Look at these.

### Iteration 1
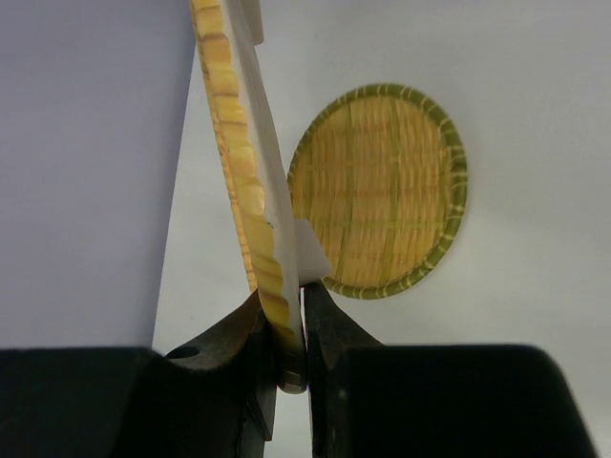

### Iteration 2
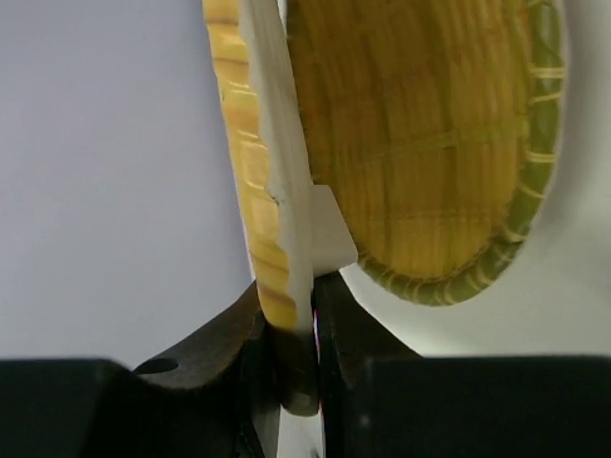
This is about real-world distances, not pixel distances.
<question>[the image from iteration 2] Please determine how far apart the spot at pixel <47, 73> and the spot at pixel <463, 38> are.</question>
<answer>About 18 inches apart.</answer>
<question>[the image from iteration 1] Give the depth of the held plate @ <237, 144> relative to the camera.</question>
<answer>Looks like 4 inches.</answer>
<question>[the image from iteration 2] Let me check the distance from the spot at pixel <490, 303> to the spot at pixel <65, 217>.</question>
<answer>Somewhere around 18 inches.</answer>
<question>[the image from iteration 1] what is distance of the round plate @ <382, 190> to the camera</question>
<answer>Estimated at 12 inches.</answer>
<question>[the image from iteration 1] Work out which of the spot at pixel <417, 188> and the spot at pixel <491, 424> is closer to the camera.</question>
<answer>It looks like the spot at pixel <491, 424> is nearer.</answer>
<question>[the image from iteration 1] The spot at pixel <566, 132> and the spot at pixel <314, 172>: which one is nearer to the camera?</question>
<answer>The spot at pixel <566, 132> is nearer the lens.</answer>
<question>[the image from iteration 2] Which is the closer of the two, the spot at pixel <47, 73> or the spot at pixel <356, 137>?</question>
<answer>The spot at pixel <356, 137> is the nearer one.</answer>
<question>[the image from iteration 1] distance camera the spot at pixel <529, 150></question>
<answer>About 10 inches.</answer>
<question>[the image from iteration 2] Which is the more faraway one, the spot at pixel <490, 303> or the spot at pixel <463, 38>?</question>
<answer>The spot at pixel <490, 303>.</answer>
